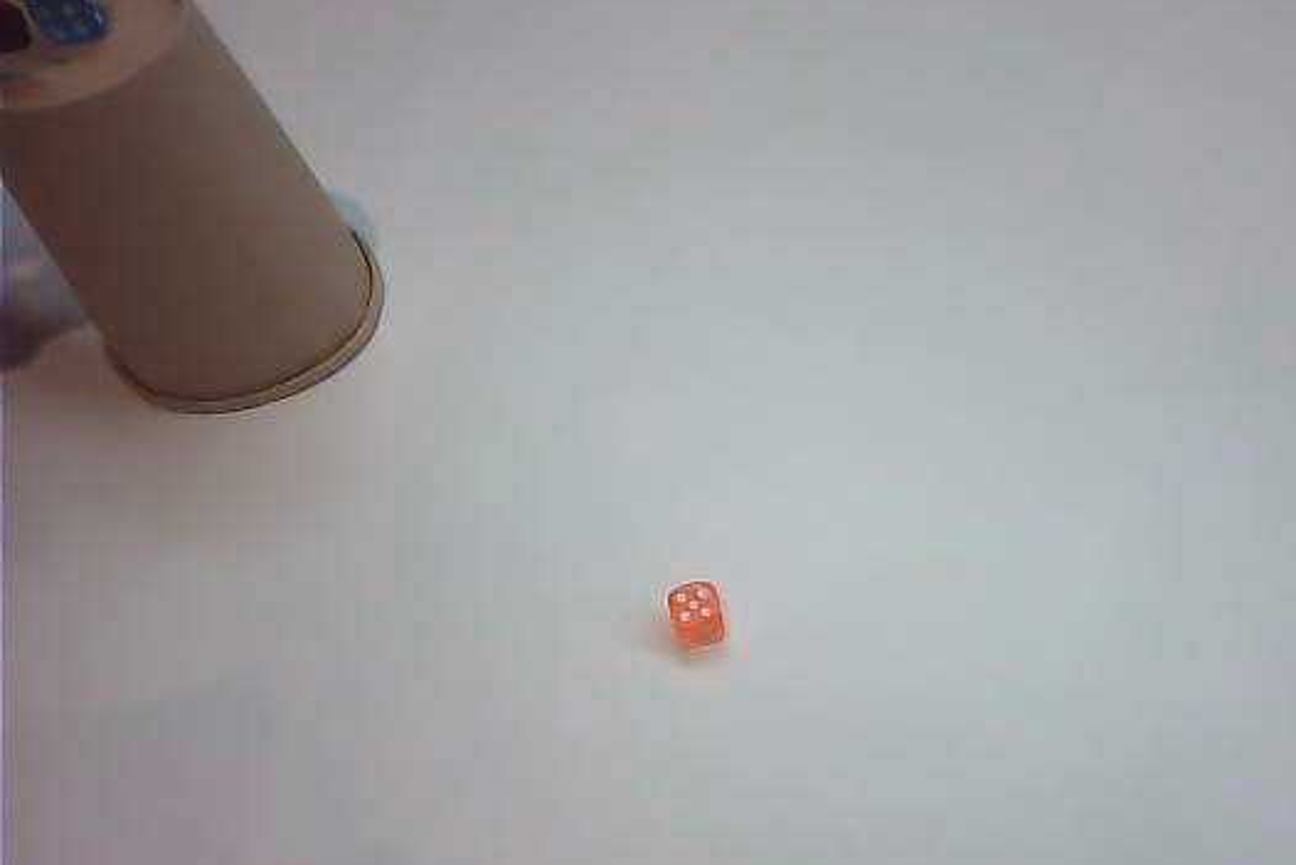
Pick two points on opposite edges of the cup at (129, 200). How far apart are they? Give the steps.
Real span: about 6.3 cm
Endpoints: (50, 258), (264, 104)
Span in pixels = sqrt((264 - 50)^2 + (258 - 104)^2) = 264 px
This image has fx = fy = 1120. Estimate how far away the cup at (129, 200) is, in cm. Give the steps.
Distance from the camera = focal length * real span / span in pixels = 1120 * 6.3 / 264 = 26.7 cm
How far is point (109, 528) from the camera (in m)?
0.286
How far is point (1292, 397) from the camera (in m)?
0.307
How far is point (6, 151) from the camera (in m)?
0.242
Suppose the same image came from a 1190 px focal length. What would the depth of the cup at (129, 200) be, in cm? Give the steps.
Distance from the camera = focal length * real span / span in pixels = 1190 * 6.3 / 264 = 28.4 cm
